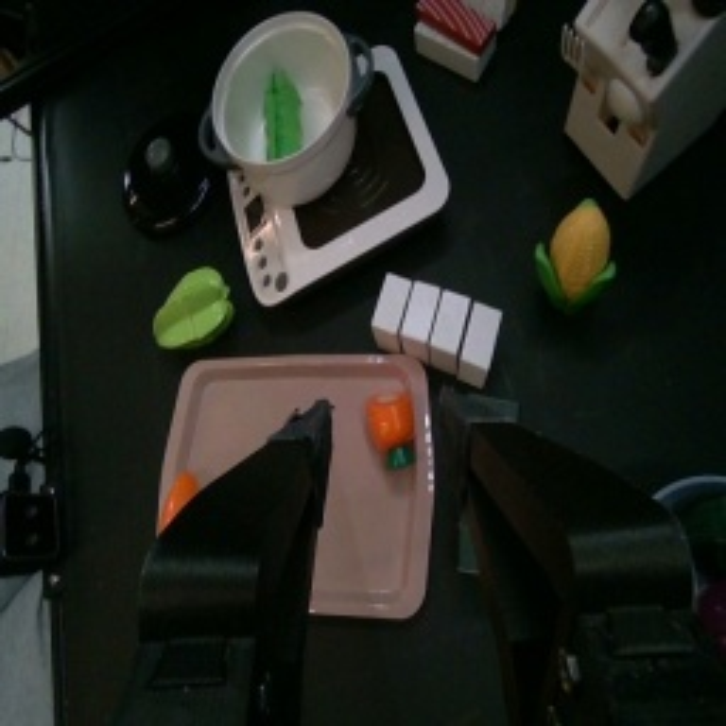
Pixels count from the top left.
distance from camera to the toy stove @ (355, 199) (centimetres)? ~39.3 centimeters
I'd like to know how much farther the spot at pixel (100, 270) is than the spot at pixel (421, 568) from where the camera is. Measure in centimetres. ~14.7 centimeters
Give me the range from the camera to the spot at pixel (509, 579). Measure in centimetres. ~10.8 centimeters
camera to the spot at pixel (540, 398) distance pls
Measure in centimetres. ~34.5 centimeters
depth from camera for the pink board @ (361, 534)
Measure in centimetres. ~34.0 centimeters
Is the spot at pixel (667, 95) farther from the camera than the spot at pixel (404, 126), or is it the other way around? The spot at pixel (404, 126)
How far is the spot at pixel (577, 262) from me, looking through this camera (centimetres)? ~31.5 centimeters
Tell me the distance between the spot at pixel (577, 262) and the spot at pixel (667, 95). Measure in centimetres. ~10.6 centimeters
